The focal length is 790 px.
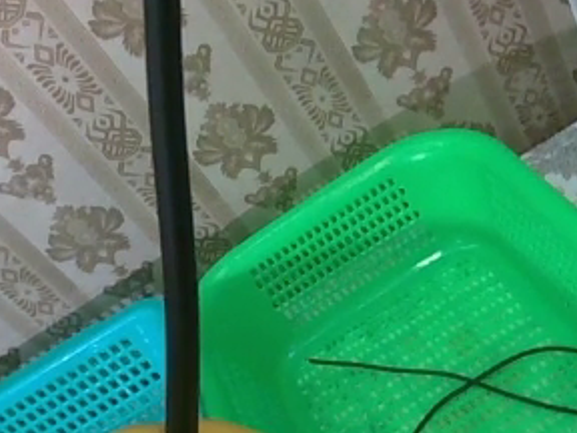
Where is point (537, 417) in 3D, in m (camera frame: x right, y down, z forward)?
(0.154, 0.126, 0.531)

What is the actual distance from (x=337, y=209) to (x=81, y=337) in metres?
0.23

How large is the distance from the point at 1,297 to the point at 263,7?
31.4 cm

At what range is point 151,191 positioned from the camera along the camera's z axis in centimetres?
60.2

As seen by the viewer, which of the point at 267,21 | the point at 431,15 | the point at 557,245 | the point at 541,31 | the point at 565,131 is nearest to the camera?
the point at 557,245

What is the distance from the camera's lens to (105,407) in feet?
2.12

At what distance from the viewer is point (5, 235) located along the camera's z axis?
584 mm

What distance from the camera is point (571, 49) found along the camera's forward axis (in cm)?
64.9

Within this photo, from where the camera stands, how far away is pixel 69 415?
64.0cm

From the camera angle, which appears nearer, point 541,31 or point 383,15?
point 383,15

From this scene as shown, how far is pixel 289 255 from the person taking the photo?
615 millimetres

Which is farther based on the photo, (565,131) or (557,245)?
(565,131)

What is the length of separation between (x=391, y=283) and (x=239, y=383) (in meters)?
0.15

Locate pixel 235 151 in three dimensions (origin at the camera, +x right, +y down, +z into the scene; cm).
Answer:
(-4.2, -5.1, 60.5)

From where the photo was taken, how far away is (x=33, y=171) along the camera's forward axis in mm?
559

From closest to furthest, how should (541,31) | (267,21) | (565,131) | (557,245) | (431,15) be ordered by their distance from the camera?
(557,245), (267,21), (431,15), (541,31), (565,131)

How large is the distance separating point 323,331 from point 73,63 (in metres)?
0.29

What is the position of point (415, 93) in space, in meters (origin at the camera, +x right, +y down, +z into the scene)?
(0.097, -0.097, 0.626)

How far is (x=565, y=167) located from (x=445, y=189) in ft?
0.36

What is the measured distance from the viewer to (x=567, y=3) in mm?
621

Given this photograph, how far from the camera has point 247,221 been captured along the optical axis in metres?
0.65

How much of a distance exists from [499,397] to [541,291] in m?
0.08
